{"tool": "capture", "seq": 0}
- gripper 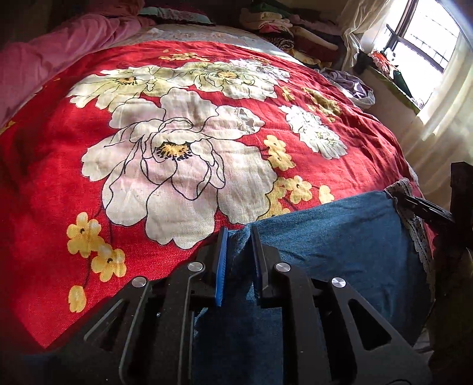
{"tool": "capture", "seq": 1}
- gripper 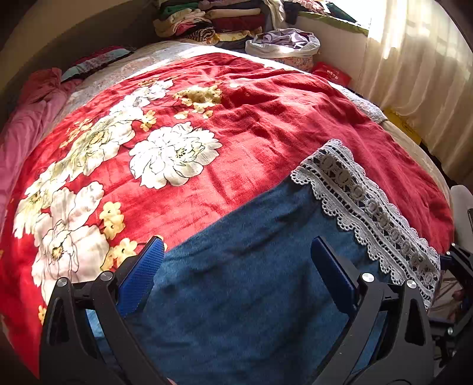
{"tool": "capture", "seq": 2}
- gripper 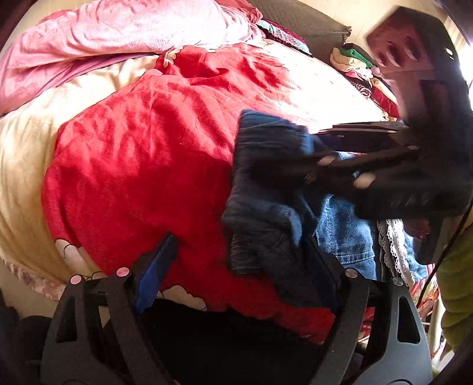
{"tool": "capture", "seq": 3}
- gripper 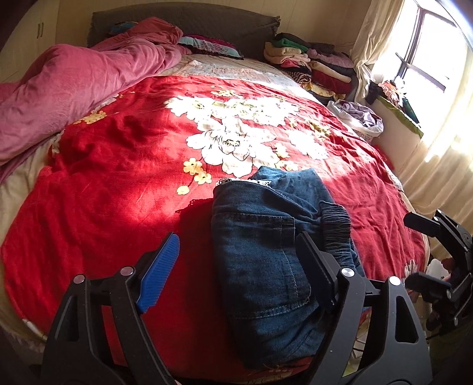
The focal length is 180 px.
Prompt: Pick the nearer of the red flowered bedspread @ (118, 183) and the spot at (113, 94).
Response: I'd say the red flowered bedspread @ (118, 183).

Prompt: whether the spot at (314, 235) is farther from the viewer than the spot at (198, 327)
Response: Yes

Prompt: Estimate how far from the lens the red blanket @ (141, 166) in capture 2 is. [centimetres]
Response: It's 12.6 cm away.

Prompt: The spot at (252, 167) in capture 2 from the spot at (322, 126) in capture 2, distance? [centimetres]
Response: roughly 20.2 cm

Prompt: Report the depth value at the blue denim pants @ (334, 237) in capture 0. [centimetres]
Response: Estimated at 12.1 cm.

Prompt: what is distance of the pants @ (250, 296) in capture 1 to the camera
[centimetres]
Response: 10.3 cm.

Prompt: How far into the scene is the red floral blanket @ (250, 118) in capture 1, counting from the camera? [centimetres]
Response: Roughly 22.3 cm from the viewpoint.

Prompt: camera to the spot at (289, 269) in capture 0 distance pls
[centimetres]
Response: Looks like 7.3 cm.

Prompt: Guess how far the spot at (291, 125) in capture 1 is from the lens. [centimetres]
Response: Estimated at 20.0 cm.

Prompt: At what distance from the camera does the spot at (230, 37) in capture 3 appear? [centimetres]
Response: I'd estimate 140.5 cm.

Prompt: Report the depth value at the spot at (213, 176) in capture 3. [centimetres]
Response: The camera is 25.6 cm from the spot at (213, 176) in capture 3.

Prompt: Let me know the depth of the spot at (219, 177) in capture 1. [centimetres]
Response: Roughly 17.9 cm.

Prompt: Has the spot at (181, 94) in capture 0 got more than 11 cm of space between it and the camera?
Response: Yes

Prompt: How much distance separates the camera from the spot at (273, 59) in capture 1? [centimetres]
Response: The camera is 106.4 cm from the spot at (273, 59) in capture 1.

